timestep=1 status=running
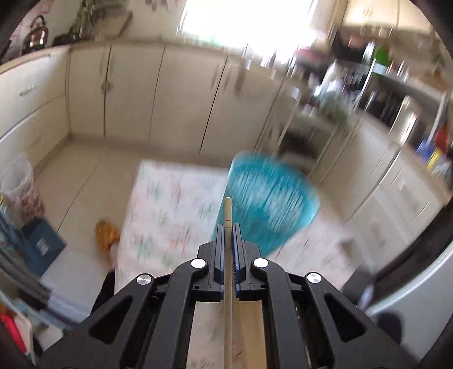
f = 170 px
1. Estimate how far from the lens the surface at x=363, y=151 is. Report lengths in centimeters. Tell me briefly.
Somewhere near 69.3 cm.
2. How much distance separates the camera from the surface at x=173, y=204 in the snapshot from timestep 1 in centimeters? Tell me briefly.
34.5 cm or so.
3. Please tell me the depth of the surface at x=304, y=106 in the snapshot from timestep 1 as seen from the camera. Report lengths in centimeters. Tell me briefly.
84.9 cm, roughly.
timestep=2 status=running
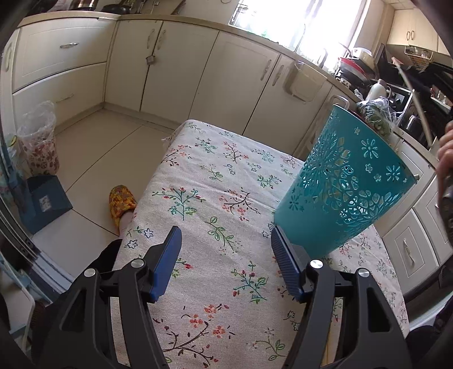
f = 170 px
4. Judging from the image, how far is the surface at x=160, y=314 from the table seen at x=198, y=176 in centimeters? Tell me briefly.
About 16.6 cm.
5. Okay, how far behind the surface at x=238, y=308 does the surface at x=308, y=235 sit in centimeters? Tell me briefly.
4.9 cm.
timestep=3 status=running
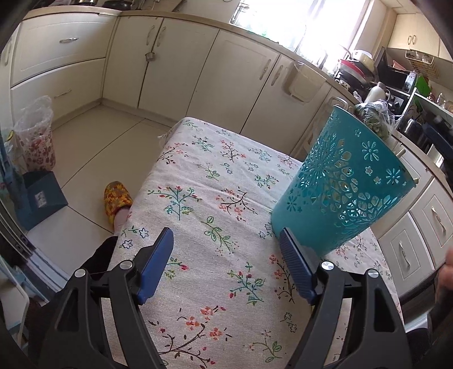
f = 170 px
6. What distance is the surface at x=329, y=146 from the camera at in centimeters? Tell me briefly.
Roughly 13.9 cm.
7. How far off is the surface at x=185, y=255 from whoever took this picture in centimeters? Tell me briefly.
I'd estimate 14.0 cm.
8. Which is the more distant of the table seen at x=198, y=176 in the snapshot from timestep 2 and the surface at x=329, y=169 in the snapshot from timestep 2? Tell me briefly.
The table seen at x=198, y=176 in the snapshot from timestep 2 is more distant.
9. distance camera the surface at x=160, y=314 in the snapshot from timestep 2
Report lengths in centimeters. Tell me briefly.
Around 9.5 cm.
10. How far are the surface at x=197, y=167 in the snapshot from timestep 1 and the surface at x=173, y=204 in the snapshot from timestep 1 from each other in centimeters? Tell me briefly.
About 86.7 cm apart.
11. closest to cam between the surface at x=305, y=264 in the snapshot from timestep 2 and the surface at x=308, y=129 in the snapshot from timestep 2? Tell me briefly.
The surface at x=305, y=264 in the snapshot from timestep 2 is closest.
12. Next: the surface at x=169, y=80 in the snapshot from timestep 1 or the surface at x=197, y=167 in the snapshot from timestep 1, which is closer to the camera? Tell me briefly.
The surface at x=169, y=80 in the snapshot from timestep 1 is closer to the camera.
